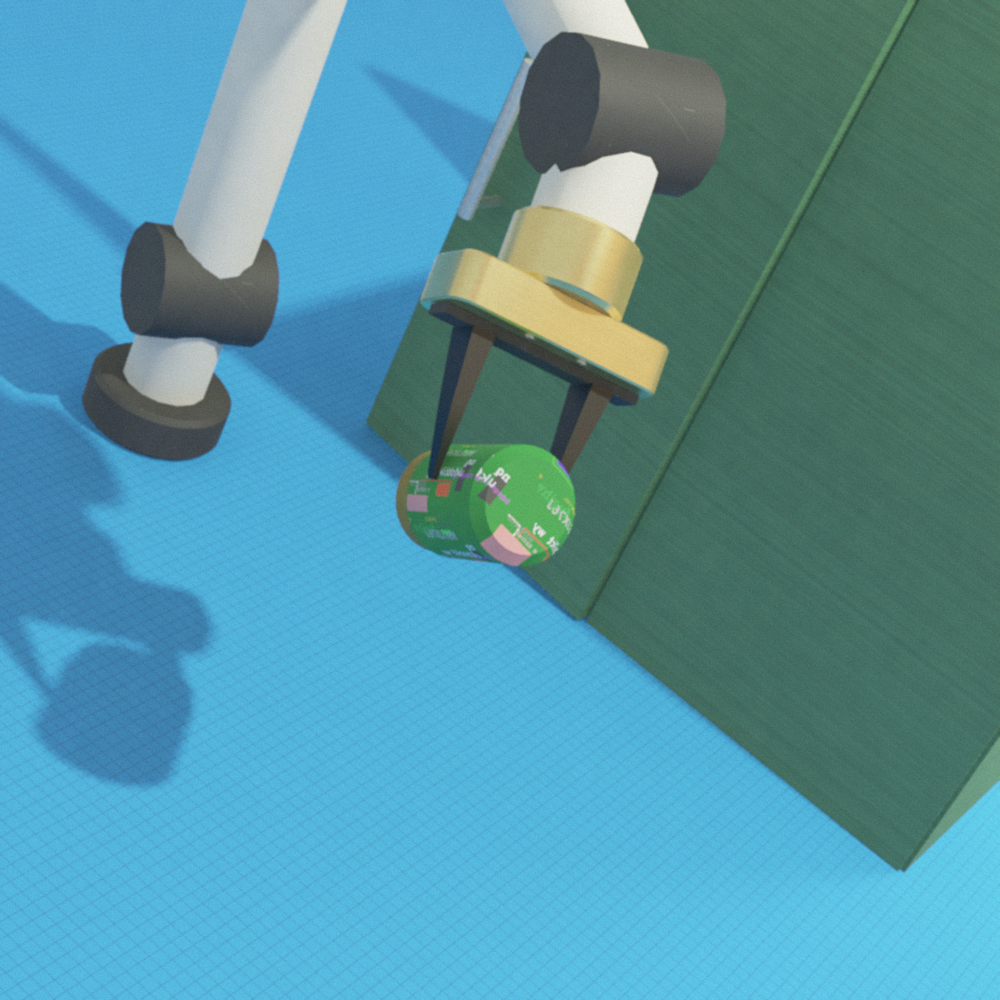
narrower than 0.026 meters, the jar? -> no
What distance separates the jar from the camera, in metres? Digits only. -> 1.012
